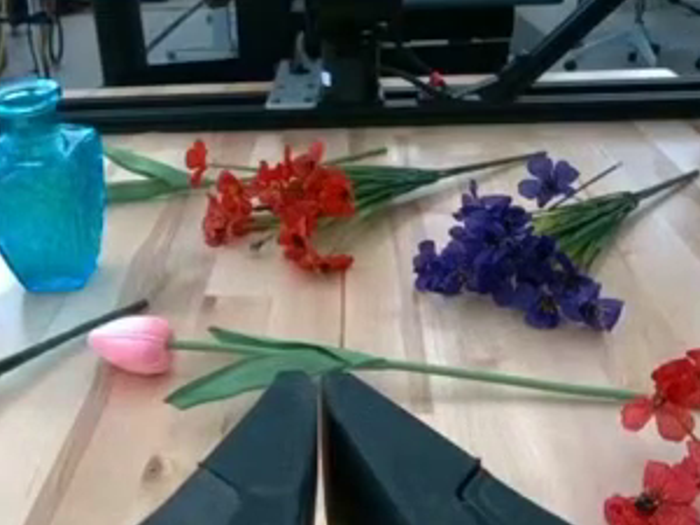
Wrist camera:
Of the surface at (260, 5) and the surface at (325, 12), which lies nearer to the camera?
The surface at (325, 12).
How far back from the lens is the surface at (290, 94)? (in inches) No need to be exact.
30 inches.
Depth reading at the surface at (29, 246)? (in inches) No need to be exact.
17 inches.
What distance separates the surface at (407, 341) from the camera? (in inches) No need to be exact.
16 inches.
